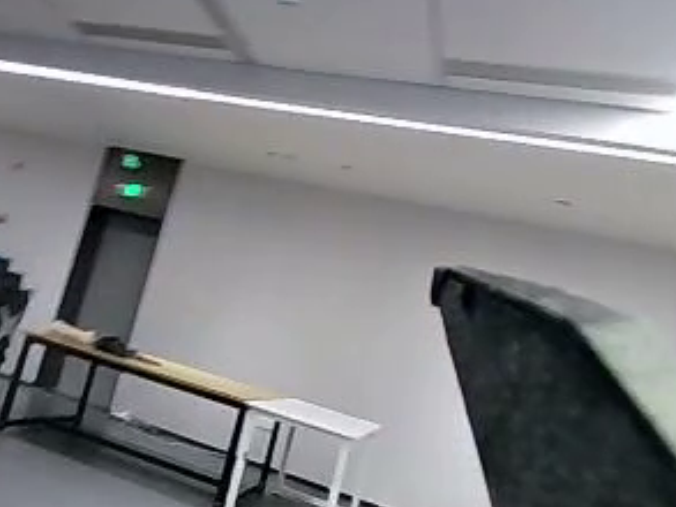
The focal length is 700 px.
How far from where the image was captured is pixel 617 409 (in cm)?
6.9

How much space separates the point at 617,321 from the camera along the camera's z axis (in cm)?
7.8

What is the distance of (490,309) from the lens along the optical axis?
90mm

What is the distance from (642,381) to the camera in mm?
70

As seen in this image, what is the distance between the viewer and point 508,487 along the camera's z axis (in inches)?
3.32
